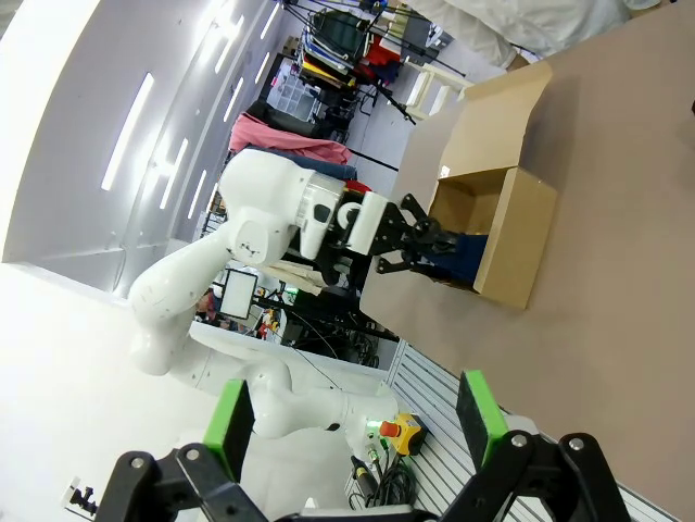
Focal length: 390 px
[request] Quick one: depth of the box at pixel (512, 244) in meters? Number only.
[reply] 0.48
